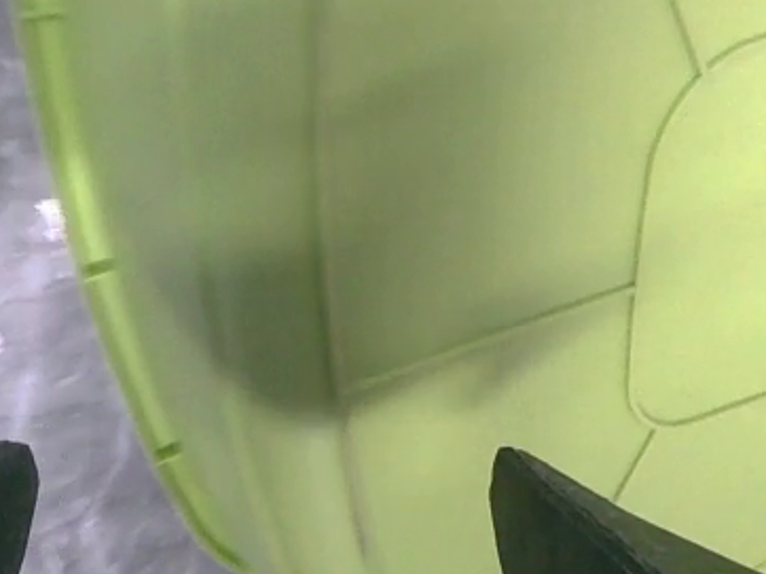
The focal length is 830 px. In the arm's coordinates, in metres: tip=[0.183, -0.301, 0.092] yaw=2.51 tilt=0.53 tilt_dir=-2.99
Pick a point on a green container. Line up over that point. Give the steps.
Green container: pixel (508, 172)
Spot straight below the gripper: (295, 462)
Offset right in the image ≈ 0.036 m
Offset up in the image ≈ 0.050 m
Image right, in the arm's axes = (cos(yaw), sin(yaw)) = (cos(2.51), sin(2.51)) = (-0.807, 0.590)
Image up, in the arm's axes = (-sin(yaw), cos(yaw)) = (-0.590, -0.807)
Move = offset right * image right + offset up * image up = 0.036 * (-0.807, 0.590) + 0.050 * (-0.590, -0.807) = (-0.059, -0.019) m
New position = tip + move = (0.183, -0.301) + (-0.059, -0.019) = (0.124, -0.320) m
Length of the move = sqrt((-0.059)^2 + (-0.019)^2) = 0.062 m
Lined up before moving (within 0.02 m)? 0.062 >= 0.02, so no
